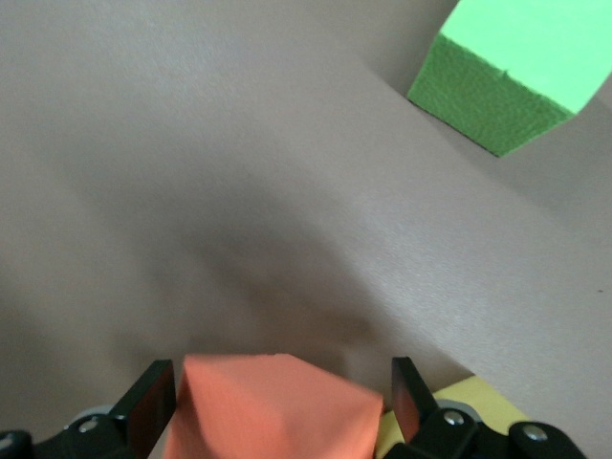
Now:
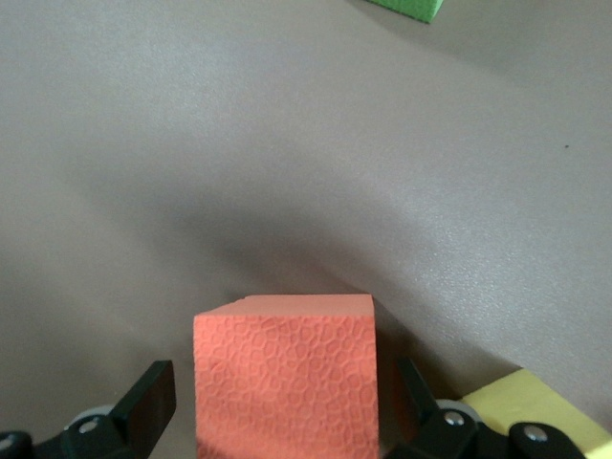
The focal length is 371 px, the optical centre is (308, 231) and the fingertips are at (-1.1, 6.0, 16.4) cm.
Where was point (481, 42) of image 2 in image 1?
[541, 184]
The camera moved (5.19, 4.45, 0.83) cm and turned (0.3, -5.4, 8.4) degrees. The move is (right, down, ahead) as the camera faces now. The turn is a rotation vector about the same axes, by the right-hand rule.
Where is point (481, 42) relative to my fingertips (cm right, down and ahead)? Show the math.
In image 1: (541, 184)
Lens distortion: small
Corrected for the turn = (541, 184) rotated by (-0.3, 5.4, -8.4) degrees = (582, 145)
Parallax in y = 145 - 42 = 103 px
Pixels from centre = 145 - 231 = -86 px
Depth = (focal length × move down - pixels from centre × move ahead) / parallax = (371 × 4.45 - (-86) × 0.83) / 103 = (1650.95 - (-71.38)) / 103 = 1722.33 / 103 = 16.7 cm
Right of the camera = (x - centre x) × depth / focal length = (481 - 308) × 16.7 / 371 = 7.8 cm
Down from the camera = (y - centre y) × depth / focal length = (42 - 231) × 16.7 / 371 = -8.5 cm
Offset = (right, down, depth) - fingertips = (7.8, -8.5, 16.7) - (-1.1, 6.0, 16.4) = (8.9, -14.5, 0.3) cm
Between the fingers? no
